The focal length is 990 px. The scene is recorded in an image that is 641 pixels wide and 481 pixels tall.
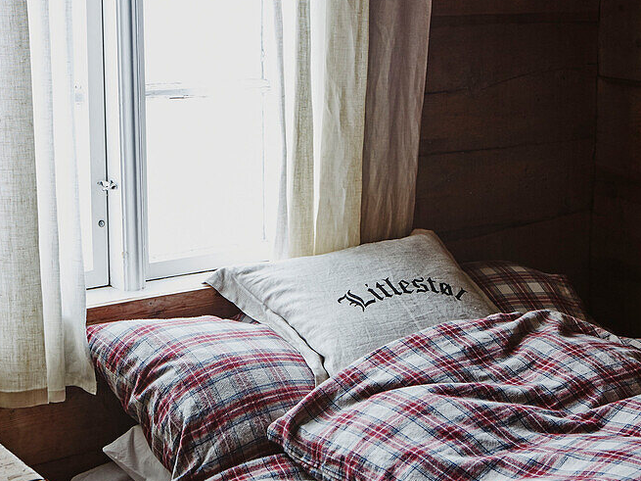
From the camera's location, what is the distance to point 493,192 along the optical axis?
9.01 feet

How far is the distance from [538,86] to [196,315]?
1.20m

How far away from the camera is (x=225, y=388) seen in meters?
1.76

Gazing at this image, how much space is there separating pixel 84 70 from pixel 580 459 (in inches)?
50.3

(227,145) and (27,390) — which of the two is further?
(227,145)

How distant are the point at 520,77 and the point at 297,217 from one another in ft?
2.81

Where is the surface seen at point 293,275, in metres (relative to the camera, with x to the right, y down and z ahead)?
(-0.06, 0.08, 2.12)

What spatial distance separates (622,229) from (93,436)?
1619mm

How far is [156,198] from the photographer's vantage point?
88.9 inches

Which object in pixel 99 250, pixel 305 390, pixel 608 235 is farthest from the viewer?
pixel 608 235

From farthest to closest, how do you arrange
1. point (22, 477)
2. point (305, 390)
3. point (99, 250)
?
point (99, 250) → point (305, 390) → point (22, 477)

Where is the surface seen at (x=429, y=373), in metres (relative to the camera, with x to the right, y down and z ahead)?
(0.19, 0.24, 1.78)

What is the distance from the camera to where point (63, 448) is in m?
2.04

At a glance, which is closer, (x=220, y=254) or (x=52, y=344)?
(x=52, y=344)

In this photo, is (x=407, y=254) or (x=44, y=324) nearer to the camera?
(x=44, y=324)

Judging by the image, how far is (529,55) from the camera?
9.01ft

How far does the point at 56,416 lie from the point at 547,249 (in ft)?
5.01

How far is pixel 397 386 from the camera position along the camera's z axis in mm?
1762

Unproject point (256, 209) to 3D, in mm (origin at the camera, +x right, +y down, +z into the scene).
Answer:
(-155, -76, 2410)

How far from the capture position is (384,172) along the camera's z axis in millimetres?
2398

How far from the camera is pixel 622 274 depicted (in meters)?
2.89

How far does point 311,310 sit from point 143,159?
0.50 metres

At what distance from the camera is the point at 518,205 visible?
281 cm
